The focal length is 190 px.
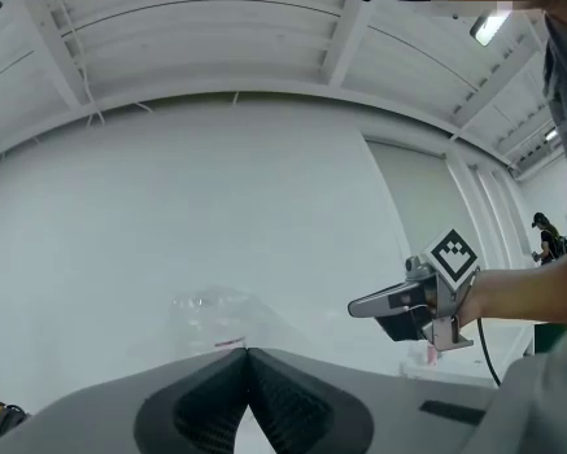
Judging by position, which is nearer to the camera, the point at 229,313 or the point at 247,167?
the point at 229,313

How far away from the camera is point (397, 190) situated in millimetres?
1582

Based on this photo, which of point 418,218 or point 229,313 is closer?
point 229,313

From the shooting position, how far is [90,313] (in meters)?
0.586

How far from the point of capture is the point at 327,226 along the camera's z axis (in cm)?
105.5

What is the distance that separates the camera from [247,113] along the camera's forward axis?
1276 mm

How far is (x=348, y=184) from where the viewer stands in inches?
47.71

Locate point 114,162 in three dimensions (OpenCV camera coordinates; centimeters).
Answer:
(-99.9, -43.0, 91.5)

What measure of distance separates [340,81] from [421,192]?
116.4cm

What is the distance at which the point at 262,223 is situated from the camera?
3.187 feet

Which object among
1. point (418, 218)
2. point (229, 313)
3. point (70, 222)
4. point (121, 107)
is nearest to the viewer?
point (229, 313)

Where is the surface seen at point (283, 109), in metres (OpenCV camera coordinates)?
(0.021, -0.870, 1.373)

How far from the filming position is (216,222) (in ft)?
3.010

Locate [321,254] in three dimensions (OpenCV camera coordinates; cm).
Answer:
(19.0, 13.8, 98.1)

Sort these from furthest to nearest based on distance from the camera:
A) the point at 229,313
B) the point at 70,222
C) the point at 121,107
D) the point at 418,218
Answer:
the point at 418,218 > the point at 121,107 > the point at 70,222 > the point at 229,313

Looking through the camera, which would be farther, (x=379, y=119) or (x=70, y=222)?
(x=379, y=119)

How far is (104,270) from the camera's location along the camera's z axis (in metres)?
0.684

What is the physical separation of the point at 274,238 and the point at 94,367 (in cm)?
108.8

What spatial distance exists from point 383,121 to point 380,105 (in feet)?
0.464

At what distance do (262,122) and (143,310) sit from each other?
1320mm

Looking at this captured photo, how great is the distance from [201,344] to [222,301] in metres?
0.132

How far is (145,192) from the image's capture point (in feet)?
2.921

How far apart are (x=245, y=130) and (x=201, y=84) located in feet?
1.424
